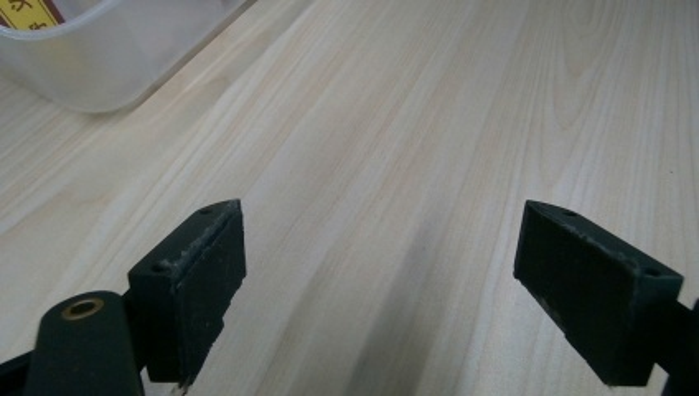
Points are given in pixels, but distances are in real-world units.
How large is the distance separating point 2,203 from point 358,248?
14.7 cm

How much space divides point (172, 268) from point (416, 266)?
9.9cm

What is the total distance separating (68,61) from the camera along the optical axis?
0.434 feet

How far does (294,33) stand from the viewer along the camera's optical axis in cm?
20.5

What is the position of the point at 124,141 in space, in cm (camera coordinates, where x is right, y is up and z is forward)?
(-10.4, 2.6, 16.4)

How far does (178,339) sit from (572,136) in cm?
19.3

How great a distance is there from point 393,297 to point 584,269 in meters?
0.075

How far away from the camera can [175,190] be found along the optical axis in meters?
0.153

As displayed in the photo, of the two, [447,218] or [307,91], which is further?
[307,91]

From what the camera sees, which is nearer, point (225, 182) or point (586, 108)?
point (225, 182)

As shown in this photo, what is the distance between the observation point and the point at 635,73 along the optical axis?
20.5 centimetres

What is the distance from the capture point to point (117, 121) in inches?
6.64

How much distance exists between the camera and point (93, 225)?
0.143 m

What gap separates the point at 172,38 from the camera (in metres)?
0.169

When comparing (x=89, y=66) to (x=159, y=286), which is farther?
(x=89, y=66)

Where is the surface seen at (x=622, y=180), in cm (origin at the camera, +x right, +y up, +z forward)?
(12.9, 0.8, 16.8)

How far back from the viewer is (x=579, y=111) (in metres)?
0.188

